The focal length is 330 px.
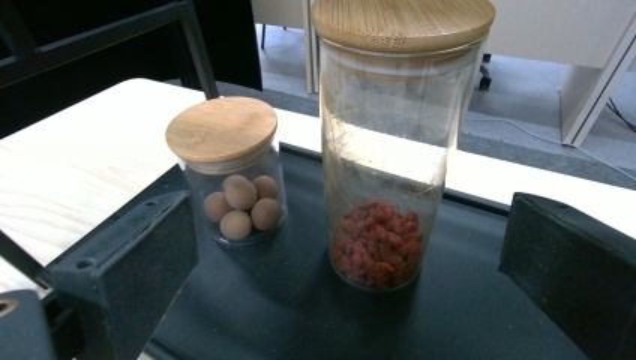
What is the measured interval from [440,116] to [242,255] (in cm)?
16.6

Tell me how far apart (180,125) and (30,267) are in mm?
141

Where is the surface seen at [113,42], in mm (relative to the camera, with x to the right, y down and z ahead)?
(-139, -94, 220)

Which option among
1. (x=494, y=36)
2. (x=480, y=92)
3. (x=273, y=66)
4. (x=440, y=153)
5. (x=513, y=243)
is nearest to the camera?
(x=513, y=243)

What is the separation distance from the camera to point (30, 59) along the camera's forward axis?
18.5 cm

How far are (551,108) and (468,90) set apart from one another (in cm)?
181.2

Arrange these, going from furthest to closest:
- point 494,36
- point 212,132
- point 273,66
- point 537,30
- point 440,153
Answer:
point 273,66
point 494,36
point 537,30
point 212,132
point 440,153

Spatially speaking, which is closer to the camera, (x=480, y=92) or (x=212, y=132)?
(x=212, y=132)

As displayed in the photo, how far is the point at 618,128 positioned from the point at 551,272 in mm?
1839

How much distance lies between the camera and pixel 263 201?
0.217 m

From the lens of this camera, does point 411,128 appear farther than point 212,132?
No

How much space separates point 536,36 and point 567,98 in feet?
1.536

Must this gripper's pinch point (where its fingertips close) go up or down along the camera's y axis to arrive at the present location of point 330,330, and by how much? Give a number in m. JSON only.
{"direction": "down", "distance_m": 0.082}

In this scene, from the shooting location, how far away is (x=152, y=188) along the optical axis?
11.28 inches

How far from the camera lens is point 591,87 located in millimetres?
1209

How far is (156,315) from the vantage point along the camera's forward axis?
0.073 meters

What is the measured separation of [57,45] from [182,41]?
4.300ft

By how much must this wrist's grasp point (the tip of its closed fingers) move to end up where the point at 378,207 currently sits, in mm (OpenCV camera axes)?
(21, 7, 47)

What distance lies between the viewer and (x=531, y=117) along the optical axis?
4.951ft

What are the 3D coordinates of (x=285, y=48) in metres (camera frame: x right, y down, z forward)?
(-0.215, -0.892, 2.210)

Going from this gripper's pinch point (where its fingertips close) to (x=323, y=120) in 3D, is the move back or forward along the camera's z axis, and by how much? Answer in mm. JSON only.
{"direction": "forward", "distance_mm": 34}

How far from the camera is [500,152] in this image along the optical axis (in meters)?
1.326

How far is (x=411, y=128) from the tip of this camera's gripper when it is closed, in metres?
0.041

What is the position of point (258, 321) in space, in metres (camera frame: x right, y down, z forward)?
(-0.036, 0.086, 0.197)

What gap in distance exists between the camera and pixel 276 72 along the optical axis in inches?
76.32

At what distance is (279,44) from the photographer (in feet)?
7.470

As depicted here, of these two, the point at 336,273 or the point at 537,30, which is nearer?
the point at 336,273
